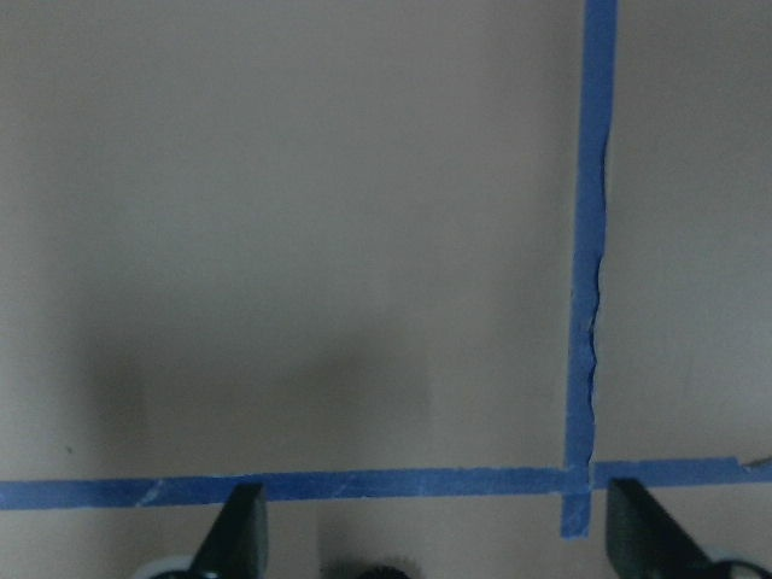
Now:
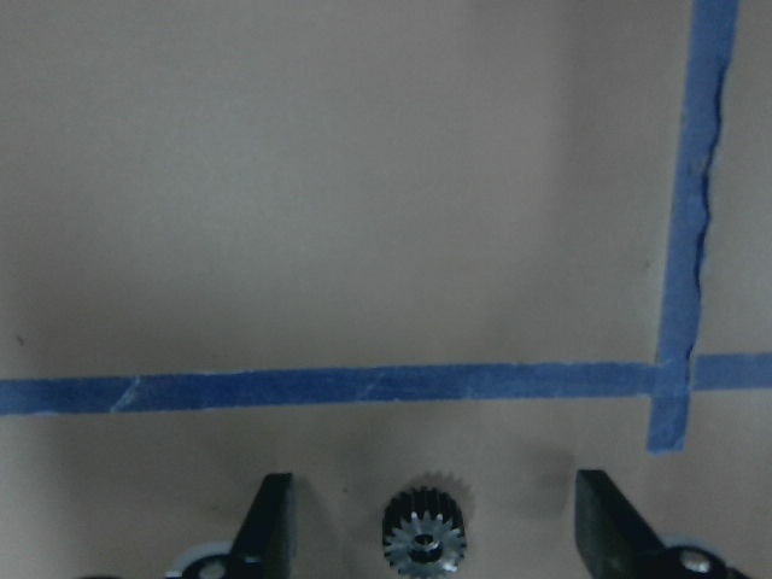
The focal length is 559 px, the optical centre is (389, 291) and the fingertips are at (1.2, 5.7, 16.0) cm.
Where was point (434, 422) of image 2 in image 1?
[394, 515]
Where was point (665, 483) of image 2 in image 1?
[577, 563]
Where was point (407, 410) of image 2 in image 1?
[372, 506]
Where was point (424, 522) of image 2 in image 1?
out of view
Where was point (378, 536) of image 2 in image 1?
out of view
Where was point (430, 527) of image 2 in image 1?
out of view
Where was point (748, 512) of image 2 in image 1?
out of view
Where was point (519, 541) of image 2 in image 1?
out of view
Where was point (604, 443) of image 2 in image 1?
[527, 531]
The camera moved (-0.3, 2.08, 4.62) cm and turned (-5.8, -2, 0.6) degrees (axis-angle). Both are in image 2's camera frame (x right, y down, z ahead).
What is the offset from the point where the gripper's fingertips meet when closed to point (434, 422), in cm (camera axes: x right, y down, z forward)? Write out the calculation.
In image 1: (394, 515)
Lens distortion: small
Without the rotation = (394, 515) rotated by (5.8, 2, -0.6) degrees = (415, 452)
Parallax in y = 452 - 422 = 30 px
Pixels from centre = 452 - 291 = 161 px
Depth = (focal length * move down - pixels from centre * move ahead) / parallax = (559 * 2.08 - 161 * 4.62) / 30 = (1162.72 - 743.82) / 30 = 418.9 / 30 = 14.0 cm
Right of the camera = (x - centre x) * depth / focal length = (434 - 389) * 14.0 / 559 = 1.1 cm
Down from the camera = (y - centre y) * depth / focal length = (422 - 291) * 14.0 / 559 = 3.3 cm
From the fingertips = (right, down, depth) - fingertips = (1.1, 3.3, 14.0) - (1.2, 5.7, 16.0) = (-0.1, -2.4, -2.0) cm
Between the fingers? no
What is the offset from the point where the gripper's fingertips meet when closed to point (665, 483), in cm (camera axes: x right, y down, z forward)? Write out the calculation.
In image 1: (577, 563)
Lens distortion: small
Without the rotation = (577, 563) rotated by (5.8, 2, -0.6) degrees = (593, 497)
Parallax in x = 593 - 665 = -72 px
Pixels from centre = 593 - 389 = 204 px
Depth = (focal length * move right - pixels from centre * move ahead) / parallax = (559 * (-0.3) - 204 * 4.62) / (-72) = (-167.7 - 942.48) / (-72) = -1110.18 / (-72) = 15.4 cm
Right of the camera = (x - centre x) * depth / focal length = (665 - 389) * 15.4 / 559 = 7.6 cm
Down from the camera = (y - centre y) * depth / focal length = (483 - 291) * 15.4 / 559 = 5.3 cm
From the fingertips = (right, down, depth) - fingertips = (7.6, 5.3, 15.4) - (1.2, 5.7, 16.0) = (6.4, -0.4, -0.6) cm
Between the fingers? no
